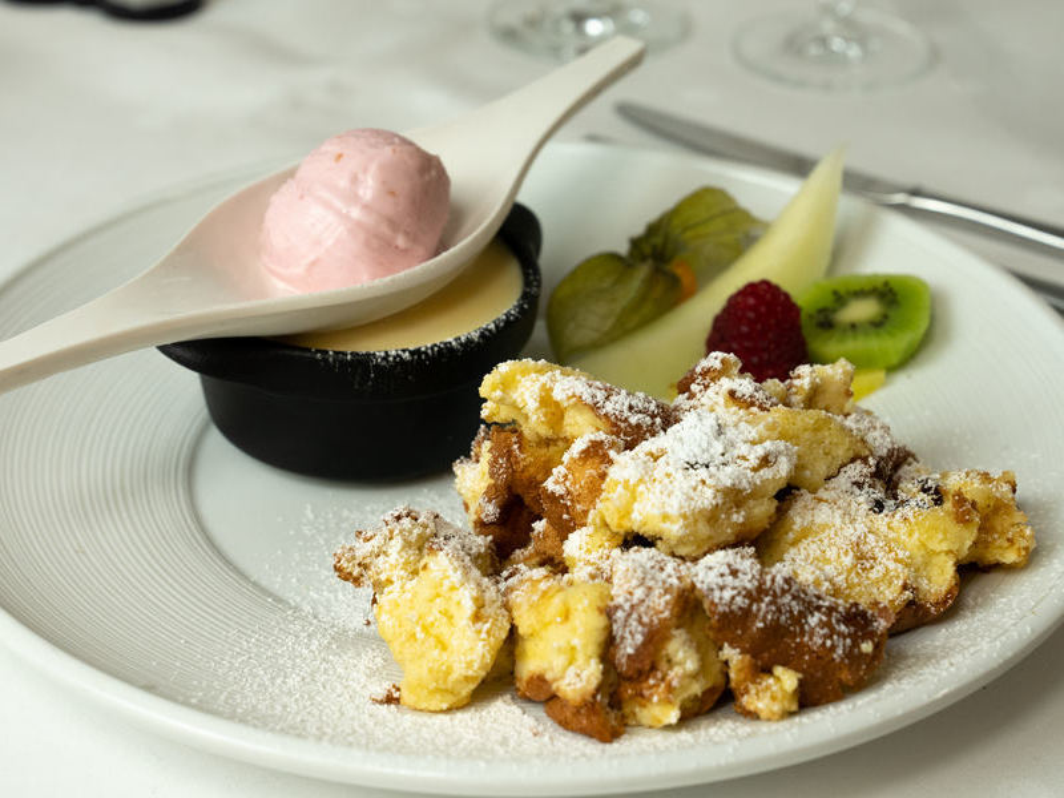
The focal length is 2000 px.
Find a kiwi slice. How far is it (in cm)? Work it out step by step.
Position in the image: (866, 318)
Endpoints: (802, 325), (930, 313)
Apparent size = √((930 − 802)² + (325 − 313)²) = 129 px
True size ≈ 3.9 cm
Depth = focal length × true size ÷ apparent size = 2000 × 3.9 ÷ 129 = 60.5 cm
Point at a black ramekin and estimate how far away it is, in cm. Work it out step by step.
Position in the image: (362, 389)
Endpoints: (218, 428), (527, 341)
Apparent size = √((527 − 218)² + (428 − 341)²) = 321 px
True size ≈ 8.8 cm
Depth = focal length × true size ÷ apparent size = 2000 × 8.8 ÷ 321 = 54.8 cm
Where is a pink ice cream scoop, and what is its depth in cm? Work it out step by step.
Position in the image: (355, 213)
Endpoints: (262, 262), (442, 166)
Apparent size = √((442 − 262)² + (262 − 166)²) = 204 px
True size ≈ 5.6 cm
Depth = focal length × true size ÷ apparent size = 2000 × 5.6 ÷ 204 = 54.9 cm
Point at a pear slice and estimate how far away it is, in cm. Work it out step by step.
Position in the image: (693, 318)
Endpoints: (611, 382), (842, 166)
Apparent size = √((842 − 611)² + (382 − 166)²) = 316 px
True size ≈ 9.9 cm
Depth = focal length × true size ÷ apparent size = 2000 × 9.9 ÷ 316 = 62.7 cm
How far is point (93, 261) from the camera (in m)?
0.625
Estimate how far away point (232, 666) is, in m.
0.471
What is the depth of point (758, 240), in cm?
64.7
